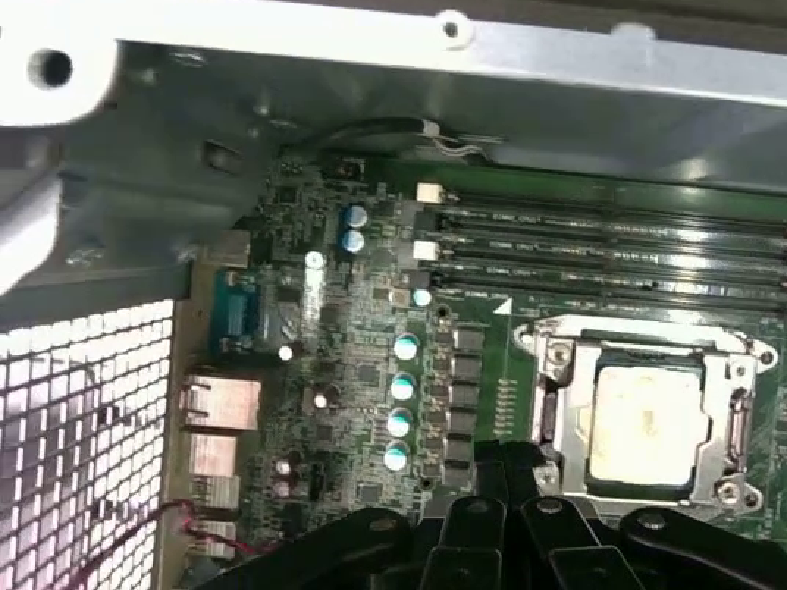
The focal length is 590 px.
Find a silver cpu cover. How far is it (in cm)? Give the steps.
Location: (643, 402)
Opposite edges: (534, 410), (749, 427)
Apparent size = √((749 - 534)² + (427 - 410)²) = 216 px
Physical size ≈ 8.2 cm
Distance from the camera = focal length × physical size / apparent size = 590 × 8.2 / 216 = 22.4 cm
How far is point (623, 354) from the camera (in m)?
0.218
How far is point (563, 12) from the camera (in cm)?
7.3
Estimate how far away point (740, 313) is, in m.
0.223
